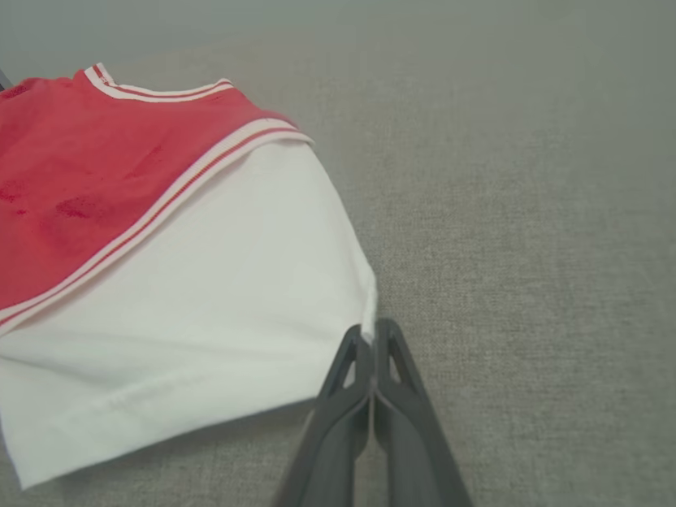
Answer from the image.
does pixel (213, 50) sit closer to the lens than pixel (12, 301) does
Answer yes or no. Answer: No.
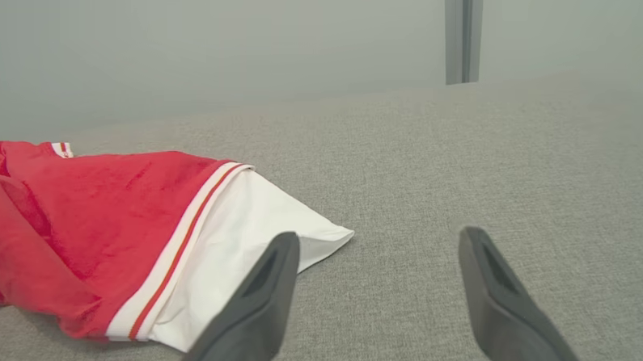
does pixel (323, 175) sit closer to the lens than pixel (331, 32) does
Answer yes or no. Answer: Yes.
